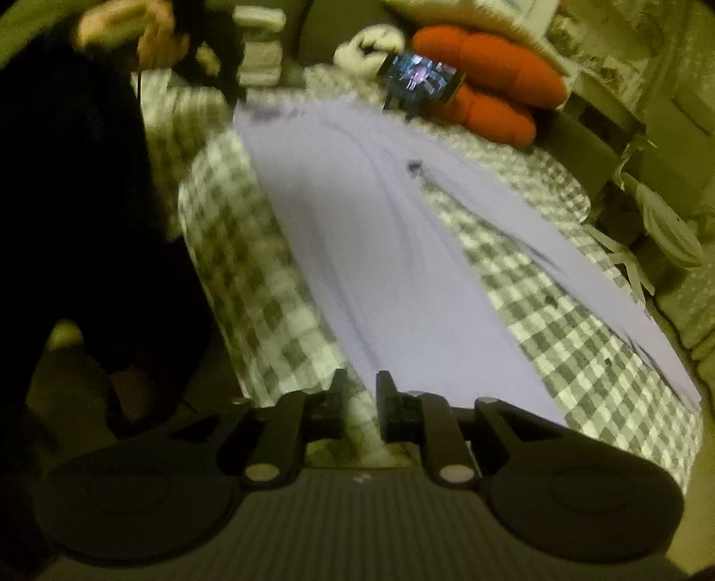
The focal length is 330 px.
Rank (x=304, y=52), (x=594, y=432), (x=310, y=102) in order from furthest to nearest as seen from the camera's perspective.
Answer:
(x=304, y=52) > (x=310, y=102) > (x=594, y=432)

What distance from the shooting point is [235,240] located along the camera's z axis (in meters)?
0.26

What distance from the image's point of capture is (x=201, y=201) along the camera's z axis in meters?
0.31

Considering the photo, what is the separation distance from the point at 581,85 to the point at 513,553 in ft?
4.86

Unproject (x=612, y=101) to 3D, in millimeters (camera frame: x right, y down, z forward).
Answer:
(1099, -844, 930)

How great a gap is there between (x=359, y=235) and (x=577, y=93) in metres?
1.34

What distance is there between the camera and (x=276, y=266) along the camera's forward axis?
23.1 centimetres

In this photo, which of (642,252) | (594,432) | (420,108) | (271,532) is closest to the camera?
(271,532)

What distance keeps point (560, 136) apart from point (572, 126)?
4.2 centimetres

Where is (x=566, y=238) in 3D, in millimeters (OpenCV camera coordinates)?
(286, -80, 390)

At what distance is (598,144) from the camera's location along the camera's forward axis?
567 millimetres

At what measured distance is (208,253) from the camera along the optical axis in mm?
295

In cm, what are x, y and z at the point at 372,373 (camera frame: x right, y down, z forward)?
(0.7, 4.4, 18.6)

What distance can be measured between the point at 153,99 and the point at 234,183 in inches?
14.18

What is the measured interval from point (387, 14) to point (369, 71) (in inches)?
10.21

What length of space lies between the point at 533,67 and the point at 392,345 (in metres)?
0.65

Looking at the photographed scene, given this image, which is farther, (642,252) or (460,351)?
(642,252)

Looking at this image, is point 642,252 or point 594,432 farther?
point 642,252

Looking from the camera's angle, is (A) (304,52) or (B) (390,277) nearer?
(B) (390,277)

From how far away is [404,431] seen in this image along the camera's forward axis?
0.09 meters

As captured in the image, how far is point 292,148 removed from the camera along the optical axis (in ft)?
1.10

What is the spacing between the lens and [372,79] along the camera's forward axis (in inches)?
25.82

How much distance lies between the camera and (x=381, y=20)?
0.67 metres
